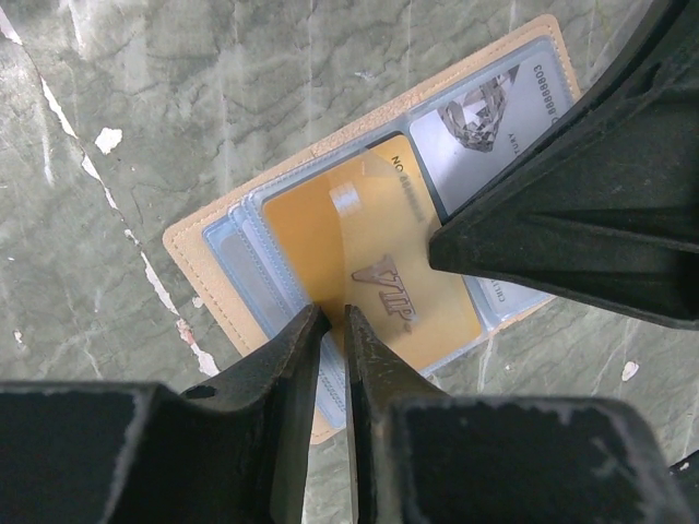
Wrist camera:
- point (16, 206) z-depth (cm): 13.3
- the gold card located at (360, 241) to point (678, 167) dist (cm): 9.3
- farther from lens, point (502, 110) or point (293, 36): point (502, 110)
